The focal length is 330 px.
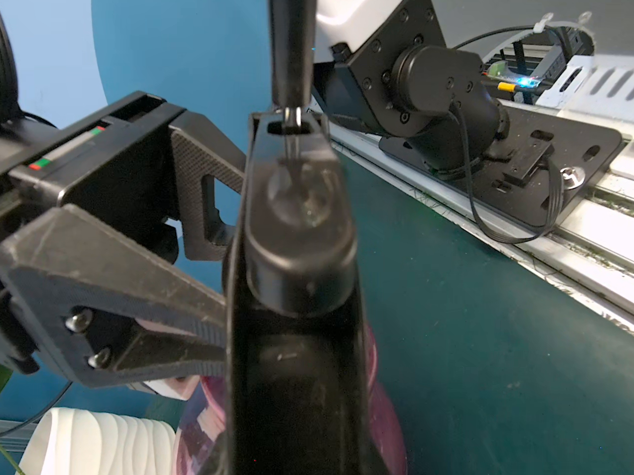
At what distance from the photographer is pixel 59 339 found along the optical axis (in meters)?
0.09

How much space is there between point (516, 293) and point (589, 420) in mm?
73

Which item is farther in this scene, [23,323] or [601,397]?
[601,397]

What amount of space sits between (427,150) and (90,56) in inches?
14.13

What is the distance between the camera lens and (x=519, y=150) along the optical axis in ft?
0.81

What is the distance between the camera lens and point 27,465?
0.35 meters

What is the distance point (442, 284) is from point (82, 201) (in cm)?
24.5

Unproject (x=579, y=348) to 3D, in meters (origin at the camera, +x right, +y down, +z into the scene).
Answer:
(0.147, 0.059, 0.194)

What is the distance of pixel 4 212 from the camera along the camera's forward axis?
87mm

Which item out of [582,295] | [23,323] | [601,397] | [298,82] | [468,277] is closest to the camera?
[298,82]

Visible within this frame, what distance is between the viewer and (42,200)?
8.9 centimetres

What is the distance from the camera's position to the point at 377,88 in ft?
0.66

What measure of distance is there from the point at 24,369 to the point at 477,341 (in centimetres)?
24.6

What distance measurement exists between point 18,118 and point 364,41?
0.16 metres

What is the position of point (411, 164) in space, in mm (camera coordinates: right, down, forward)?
(89, -64, 323)

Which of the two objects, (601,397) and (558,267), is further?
(558,267)

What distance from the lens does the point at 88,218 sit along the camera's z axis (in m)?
0.09

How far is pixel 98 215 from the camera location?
100 millimetres

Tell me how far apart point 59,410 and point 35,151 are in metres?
0.36

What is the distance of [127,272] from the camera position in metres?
0.08

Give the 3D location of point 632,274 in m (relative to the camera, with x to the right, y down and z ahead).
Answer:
(0.176, 0.019, 0.196)

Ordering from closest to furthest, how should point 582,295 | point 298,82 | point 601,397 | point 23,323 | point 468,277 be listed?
point 298,82 < point 23,323 < point 601,397 < point 582,295 < point 468,277

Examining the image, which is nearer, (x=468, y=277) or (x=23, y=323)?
(x=23, y=323)
